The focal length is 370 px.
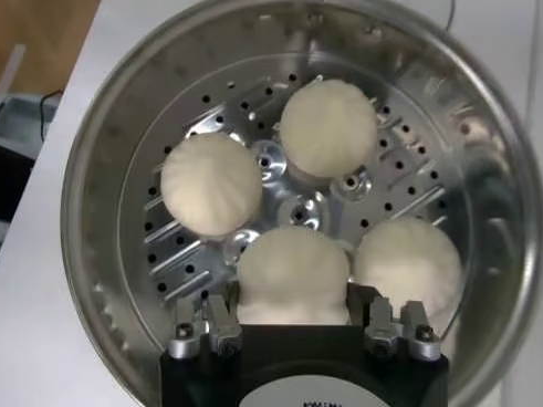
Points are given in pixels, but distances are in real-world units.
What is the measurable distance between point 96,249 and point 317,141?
0.173 meters

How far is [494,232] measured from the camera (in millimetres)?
255

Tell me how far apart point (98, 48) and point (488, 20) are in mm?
534

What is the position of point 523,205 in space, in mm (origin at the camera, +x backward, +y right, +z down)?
(-225, 157, 1)

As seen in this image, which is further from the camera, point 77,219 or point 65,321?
point 65,321

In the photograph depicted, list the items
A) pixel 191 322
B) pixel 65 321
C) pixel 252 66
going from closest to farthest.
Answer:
pixel 191 322 → pixel 252 66 → pixel 65 321

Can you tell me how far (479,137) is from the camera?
0.874 ft

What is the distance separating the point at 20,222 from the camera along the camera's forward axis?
431mm

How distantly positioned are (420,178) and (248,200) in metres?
0.147

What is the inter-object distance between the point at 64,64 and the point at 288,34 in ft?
4.288

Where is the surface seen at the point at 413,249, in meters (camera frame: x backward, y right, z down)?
(-0.252, 0.098, 0.032)

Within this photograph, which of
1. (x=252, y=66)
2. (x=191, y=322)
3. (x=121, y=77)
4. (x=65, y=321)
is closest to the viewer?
(x=191, y=322)

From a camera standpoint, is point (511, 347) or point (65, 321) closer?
point (511, 347)

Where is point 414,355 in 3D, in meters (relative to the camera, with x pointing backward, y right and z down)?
(-0.146, 0.058, 0.061)

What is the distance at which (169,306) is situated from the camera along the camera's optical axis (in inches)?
10.81

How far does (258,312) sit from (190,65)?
195 millimetres

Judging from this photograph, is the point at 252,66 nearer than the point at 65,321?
Yes

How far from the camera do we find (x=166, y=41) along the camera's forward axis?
0.245m

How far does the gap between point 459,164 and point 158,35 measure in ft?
0.809

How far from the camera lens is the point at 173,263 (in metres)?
0.281

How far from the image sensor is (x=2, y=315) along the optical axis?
40.5 cm

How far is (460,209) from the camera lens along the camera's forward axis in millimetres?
294

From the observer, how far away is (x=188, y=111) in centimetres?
30.8
